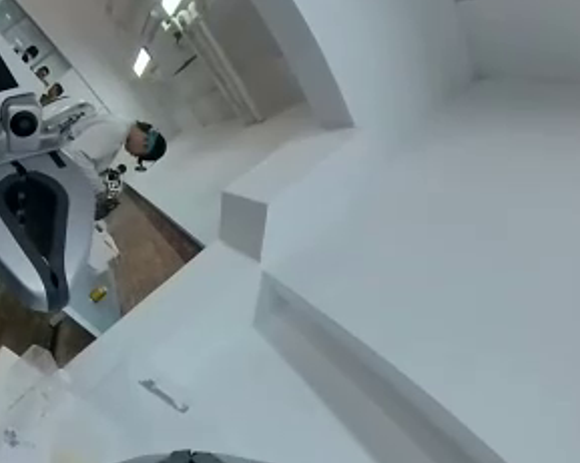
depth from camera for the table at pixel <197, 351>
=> 36.9 inches from the camera.
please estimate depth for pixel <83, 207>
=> Close to 6.7 inches.
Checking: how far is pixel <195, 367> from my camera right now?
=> I'd say 37.1 inches.
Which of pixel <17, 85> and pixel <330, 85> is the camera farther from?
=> Pixel <330, 85> is more distant.
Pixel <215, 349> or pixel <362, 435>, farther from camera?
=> Pixel <215, 349> is deeper.
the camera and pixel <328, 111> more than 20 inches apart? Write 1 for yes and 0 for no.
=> 1
